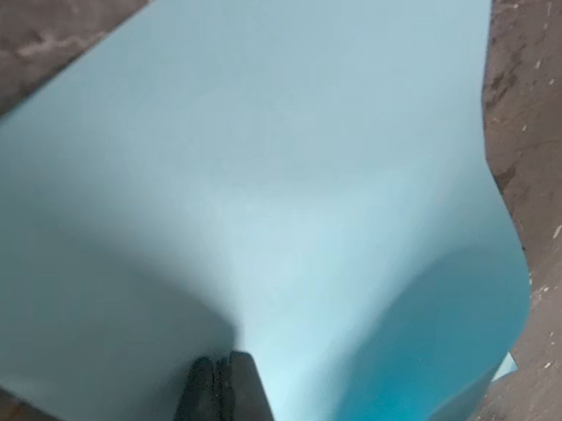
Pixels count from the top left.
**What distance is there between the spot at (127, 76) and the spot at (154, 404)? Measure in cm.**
They're about 6.0 cm apart.

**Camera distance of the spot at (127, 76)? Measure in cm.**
Looks like 5.8 cm.

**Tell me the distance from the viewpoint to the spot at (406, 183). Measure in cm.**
Somewhere near 11.0 cm.

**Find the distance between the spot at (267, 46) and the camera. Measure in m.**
Around 0.069 m.

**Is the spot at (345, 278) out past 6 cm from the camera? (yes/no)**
Yes

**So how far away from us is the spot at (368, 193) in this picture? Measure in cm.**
Roughly 10.2 cm.

